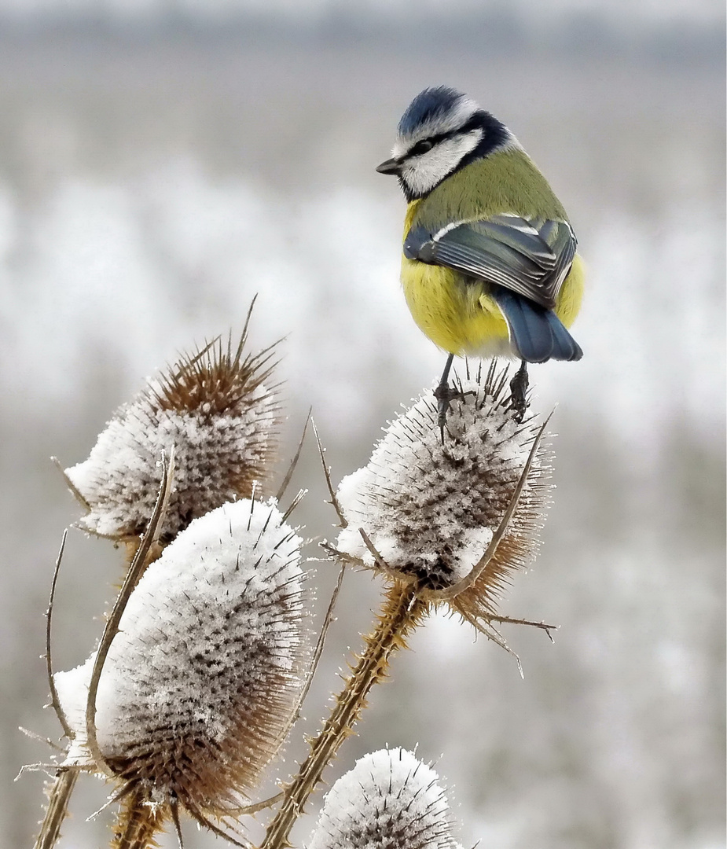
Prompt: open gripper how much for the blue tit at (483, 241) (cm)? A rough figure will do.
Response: Roughly 5 cm

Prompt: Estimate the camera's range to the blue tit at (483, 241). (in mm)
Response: Roughly 340 mm

